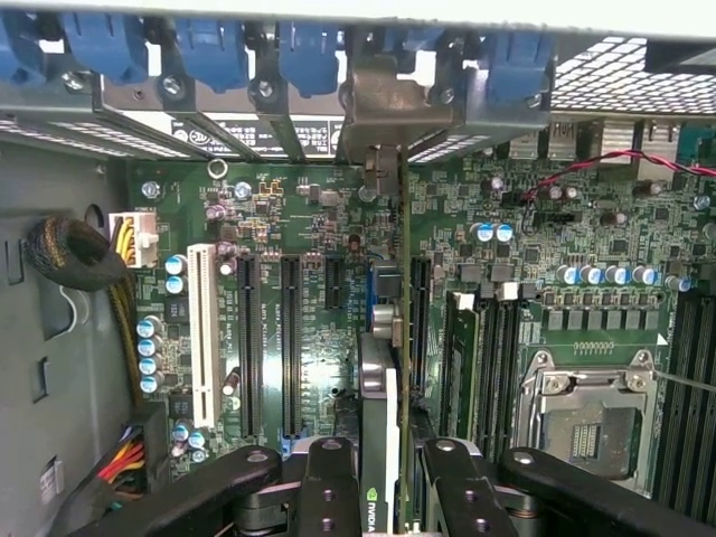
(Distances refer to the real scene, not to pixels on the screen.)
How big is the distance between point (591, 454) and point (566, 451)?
0.01 metres

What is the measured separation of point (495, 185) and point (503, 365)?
9.1 centimetres

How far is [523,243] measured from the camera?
218mm

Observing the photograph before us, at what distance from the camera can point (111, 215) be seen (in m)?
0.18

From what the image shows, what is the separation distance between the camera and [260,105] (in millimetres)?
98

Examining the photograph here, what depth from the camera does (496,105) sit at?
3.95 inches

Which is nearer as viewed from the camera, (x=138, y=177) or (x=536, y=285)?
(x=138, y=177)

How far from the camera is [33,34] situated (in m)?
0.09

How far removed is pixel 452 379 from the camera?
0.21 meters

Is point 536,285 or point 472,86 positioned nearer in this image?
point 472,86

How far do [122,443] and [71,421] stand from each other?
25 millimetres

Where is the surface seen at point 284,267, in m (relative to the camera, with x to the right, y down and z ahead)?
(-0.034, -0.003, 0.206)

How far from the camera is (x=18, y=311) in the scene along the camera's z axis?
0.14 m

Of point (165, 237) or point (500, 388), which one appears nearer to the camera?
point (165, 237)

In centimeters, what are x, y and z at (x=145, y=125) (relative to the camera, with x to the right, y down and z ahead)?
(-5.8, -4.1, 12.1)

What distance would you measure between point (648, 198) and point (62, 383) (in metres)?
0.28

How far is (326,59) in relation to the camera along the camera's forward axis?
0.09 meters

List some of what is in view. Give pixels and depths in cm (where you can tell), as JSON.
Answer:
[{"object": "green motherboard", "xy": [291, 224], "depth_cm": 20.9}, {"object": "gpu", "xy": [378, 379]}]
